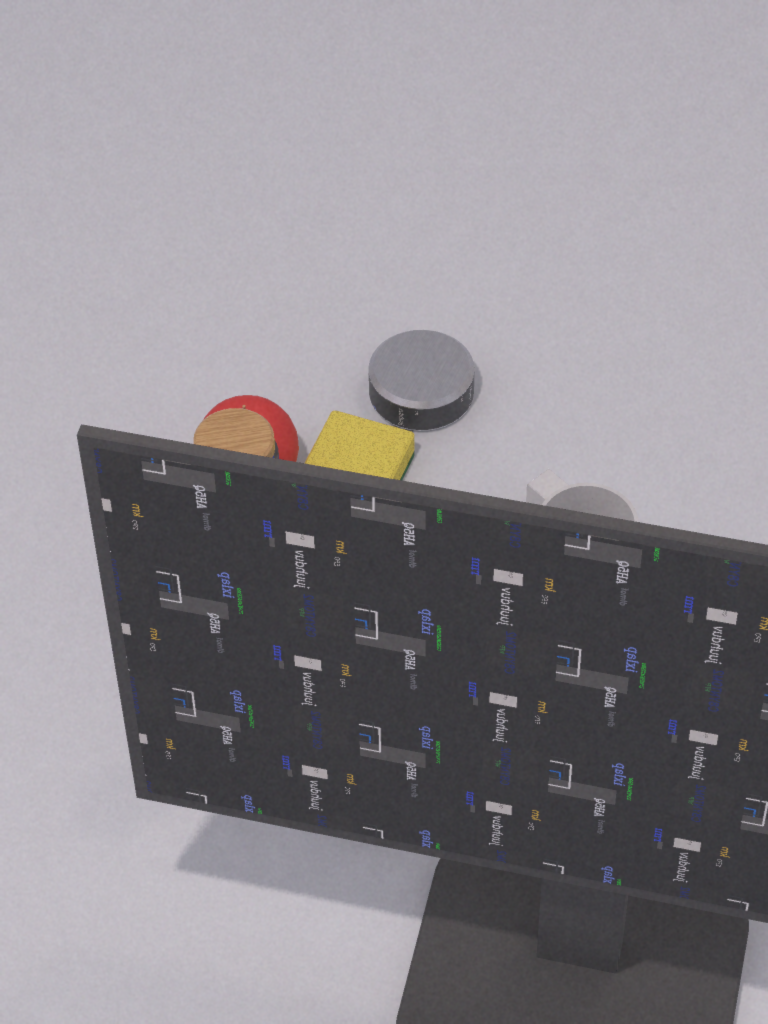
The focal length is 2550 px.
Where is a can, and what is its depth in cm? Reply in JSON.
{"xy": [421, 380], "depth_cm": 202.7}
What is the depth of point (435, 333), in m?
2.059
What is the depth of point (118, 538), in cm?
145.2
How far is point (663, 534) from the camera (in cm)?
133.7
